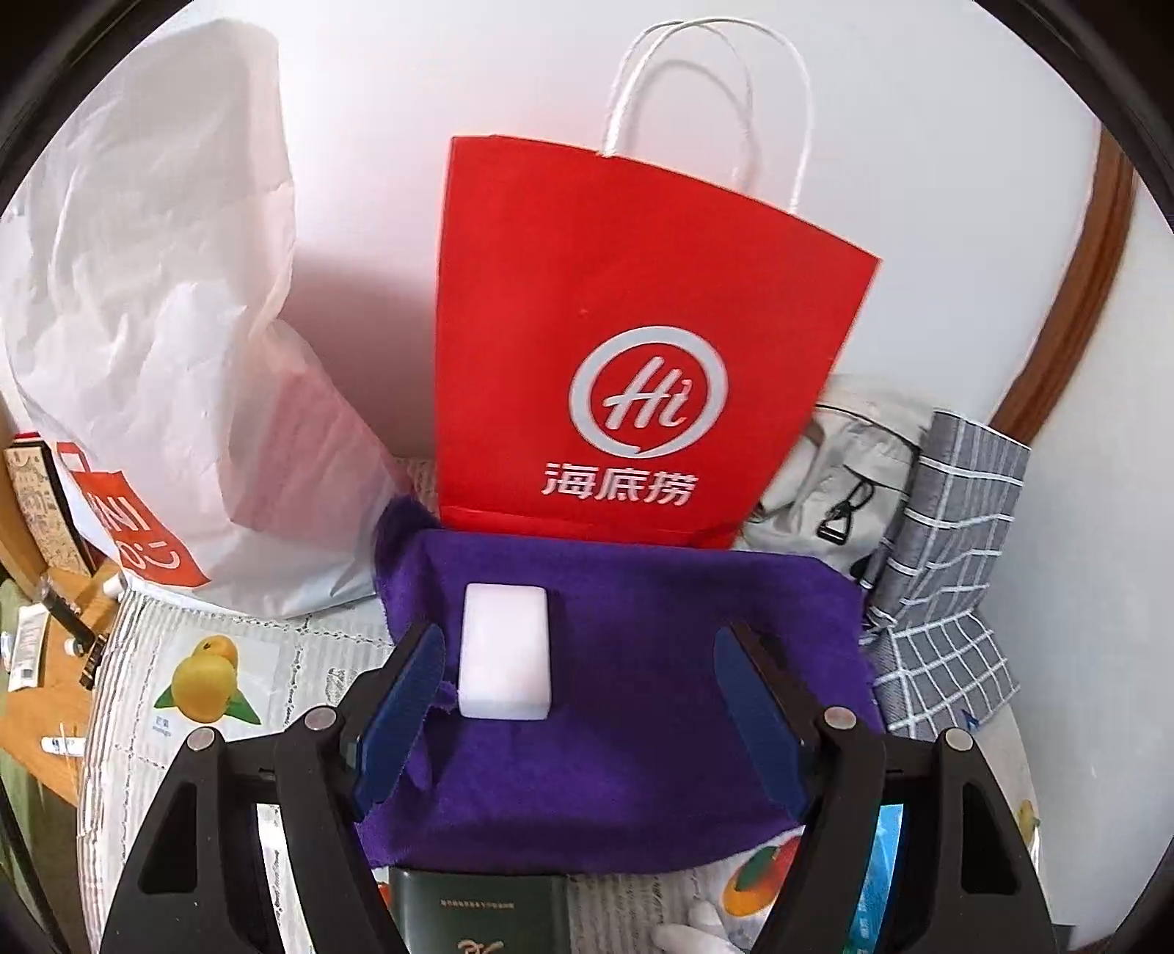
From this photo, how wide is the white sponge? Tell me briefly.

roughly 5.0 cm

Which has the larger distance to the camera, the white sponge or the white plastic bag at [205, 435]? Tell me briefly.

Looks like the white sponge.

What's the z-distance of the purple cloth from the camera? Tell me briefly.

23.8 cm from the camera.

